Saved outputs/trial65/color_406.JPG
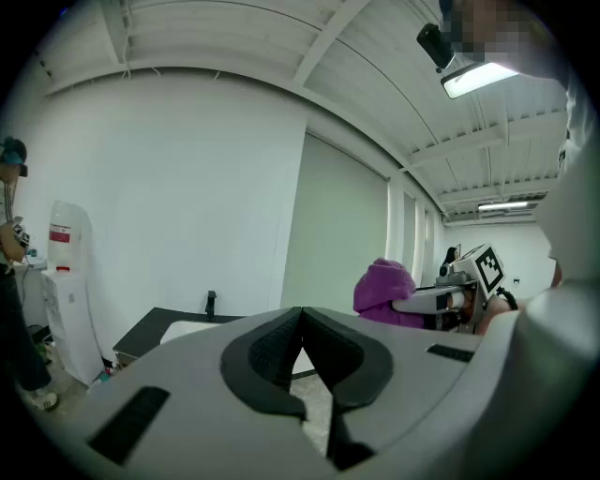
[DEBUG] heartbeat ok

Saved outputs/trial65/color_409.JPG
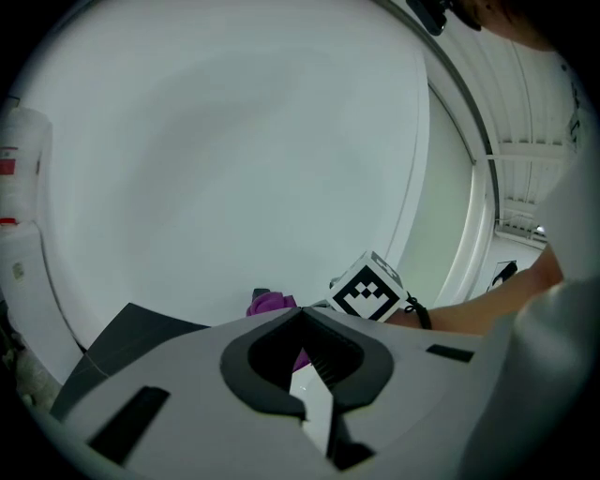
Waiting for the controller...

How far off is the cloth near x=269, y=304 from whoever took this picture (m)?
0.20 meters.
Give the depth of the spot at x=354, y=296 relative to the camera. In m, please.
0.13 meters.
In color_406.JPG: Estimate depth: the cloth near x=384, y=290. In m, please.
0.17 meters.
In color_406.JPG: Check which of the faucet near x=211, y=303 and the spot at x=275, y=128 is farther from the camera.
The spot at x=275, y=128.
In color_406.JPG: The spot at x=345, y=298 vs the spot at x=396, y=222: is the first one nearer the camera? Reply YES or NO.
YES.
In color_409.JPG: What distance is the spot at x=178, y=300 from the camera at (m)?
0.30 meters.
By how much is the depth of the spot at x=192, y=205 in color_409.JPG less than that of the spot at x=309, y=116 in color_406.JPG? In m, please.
0.96 meters.
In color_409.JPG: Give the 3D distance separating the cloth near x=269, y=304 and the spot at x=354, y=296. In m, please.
0.13 meters.
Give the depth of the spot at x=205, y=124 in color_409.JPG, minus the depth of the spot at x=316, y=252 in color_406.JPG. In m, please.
-1.13 meters.
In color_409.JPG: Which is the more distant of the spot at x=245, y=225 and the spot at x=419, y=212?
The spot at x=419, y=212.
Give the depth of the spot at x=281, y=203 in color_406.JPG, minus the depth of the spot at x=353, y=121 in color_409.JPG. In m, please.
0.74 meters.
